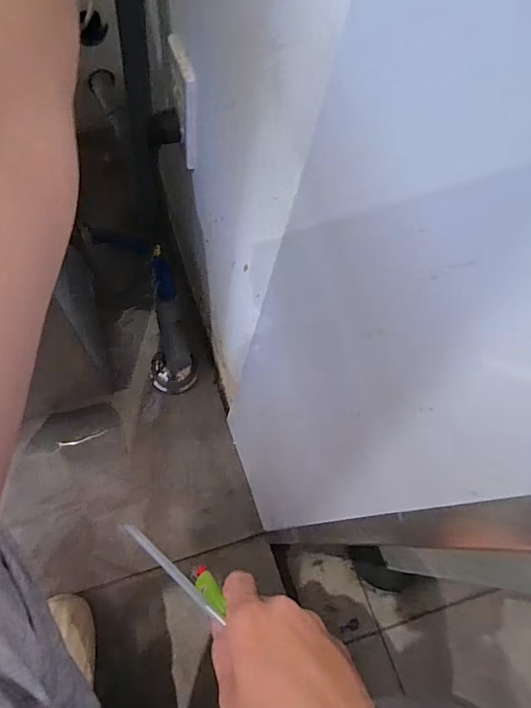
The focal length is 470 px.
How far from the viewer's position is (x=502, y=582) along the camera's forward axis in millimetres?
499

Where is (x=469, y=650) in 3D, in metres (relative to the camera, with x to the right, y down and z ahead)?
(0.269, 0.414, 0.744)

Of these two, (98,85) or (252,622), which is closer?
(252,622)

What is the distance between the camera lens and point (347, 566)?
763 mm

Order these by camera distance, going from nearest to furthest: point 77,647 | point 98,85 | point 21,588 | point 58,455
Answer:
1. point 21,588
2. point 77,647
3. point 58,455
4. point 98,85

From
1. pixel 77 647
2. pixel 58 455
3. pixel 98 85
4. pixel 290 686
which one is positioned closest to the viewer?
pixel 290 686

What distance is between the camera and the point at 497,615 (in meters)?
0.77

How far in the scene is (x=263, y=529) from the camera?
74.6 centimetres

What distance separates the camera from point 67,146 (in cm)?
19.9

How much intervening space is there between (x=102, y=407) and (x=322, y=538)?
409 mm

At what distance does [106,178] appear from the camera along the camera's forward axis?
35.51 inches

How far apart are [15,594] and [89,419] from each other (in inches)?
15.94

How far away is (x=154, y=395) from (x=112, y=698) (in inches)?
16.96

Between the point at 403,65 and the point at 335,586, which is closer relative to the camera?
the point at 403,65

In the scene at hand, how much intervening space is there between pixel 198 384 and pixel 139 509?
0.736ft

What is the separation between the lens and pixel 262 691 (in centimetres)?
28.1

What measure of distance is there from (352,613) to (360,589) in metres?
0.04

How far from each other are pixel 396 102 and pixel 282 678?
0.65 metres

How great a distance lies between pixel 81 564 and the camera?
693mm

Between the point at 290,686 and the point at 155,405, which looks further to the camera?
the point at 155,405

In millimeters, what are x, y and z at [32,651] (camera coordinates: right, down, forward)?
(-202, 251, 379)

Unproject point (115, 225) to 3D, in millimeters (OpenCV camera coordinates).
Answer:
(-331, -277, 948)

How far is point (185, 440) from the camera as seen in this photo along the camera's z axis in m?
0.79
